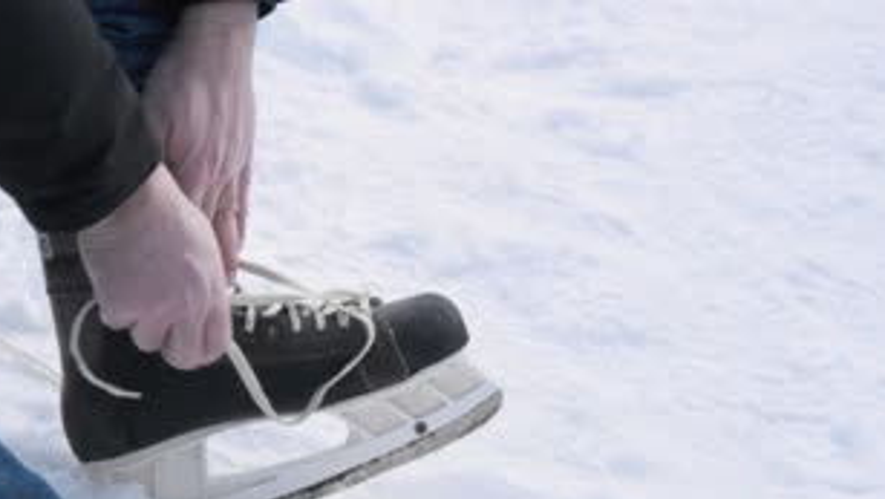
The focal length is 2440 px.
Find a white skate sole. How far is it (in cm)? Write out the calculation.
Location: (321, 471)
Edges: (96, 477), (500, 399)
Size in the image = sqrt((500 - 96)^2 + (477 - 399)^2) = 411 px
Actual size ≈ 28.3 cm
Distance from the camera = focal length * actual size / size in the image = 2440 * 28.3 / 411 = 168.0 cm
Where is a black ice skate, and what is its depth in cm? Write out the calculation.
Location: (263, 382)
Edges: (61, 393), (500, 393)
Size in the image = 500 - 61 = 439 px
Actual size ≈ 29.7 cm
Distance from the camera = focal length * actual size / size in the image = 2440 * 29.7 / 439 = 165.1 cm
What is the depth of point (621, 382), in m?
1.908
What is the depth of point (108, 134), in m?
1.220
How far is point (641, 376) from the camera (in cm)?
192.0
